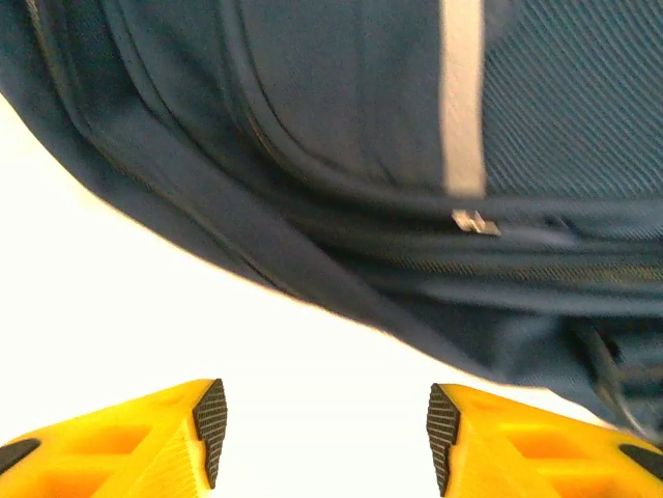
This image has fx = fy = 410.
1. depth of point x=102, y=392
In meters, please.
approximately 0.151 m
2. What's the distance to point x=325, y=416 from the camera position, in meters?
approximately 0.162 m
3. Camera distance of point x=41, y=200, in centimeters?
approximately 14.3 cm
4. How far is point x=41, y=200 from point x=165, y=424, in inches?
approximately 4.5 in
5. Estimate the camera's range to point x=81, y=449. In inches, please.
approximately 2.5 in
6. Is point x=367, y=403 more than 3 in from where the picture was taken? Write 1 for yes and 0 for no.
1
